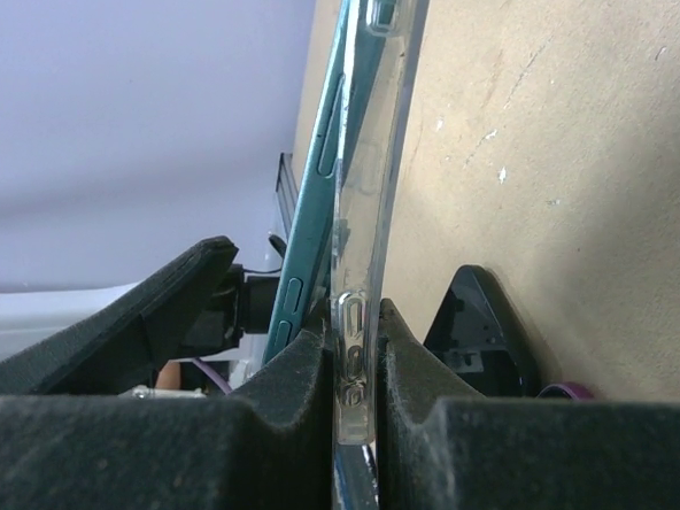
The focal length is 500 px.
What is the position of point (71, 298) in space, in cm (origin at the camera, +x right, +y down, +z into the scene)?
(-24.1, 3.9, 45.8)

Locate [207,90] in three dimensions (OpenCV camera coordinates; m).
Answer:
(-0.174, -0.217, 0.664)

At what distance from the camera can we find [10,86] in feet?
2.027

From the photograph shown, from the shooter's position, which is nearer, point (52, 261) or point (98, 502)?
point (98, 502)

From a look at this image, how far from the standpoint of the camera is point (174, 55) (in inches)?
24.90

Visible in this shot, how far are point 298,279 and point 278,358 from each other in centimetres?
2.9

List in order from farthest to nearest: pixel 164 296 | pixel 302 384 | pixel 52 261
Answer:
1. pixel 52 261
2. pixel 164 296
3. pixel 302 384

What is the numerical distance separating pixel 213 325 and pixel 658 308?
0.405 m

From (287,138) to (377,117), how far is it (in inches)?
26.07

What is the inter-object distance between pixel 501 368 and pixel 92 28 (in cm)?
62.3

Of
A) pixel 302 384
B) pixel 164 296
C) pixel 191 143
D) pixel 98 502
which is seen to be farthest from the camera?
pixel 191 143

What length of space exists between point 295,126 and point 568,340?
60.5 centimetres

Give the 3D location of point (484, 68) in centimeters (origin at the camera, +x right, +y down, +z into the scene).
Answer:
(6.7, -8.7, 22.9)

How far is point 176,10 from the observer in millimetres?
602

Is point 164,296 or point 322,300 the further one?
point 164,296

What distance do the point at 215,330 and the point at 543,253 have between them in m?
0.362

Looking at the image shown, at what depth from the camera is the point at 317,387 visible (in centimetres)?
8.2

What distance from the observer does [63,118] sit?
652 millimetres

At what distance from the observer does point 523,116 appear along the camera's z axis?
19.9 centimetres

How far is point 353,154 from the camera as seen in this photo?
9.0 cm

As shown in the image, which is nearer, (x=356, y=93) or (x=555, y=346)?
(x=356, y=93)

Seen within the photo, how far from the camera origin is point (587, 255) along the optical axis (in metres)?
0.162

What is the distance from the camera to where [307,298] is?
0.123 m
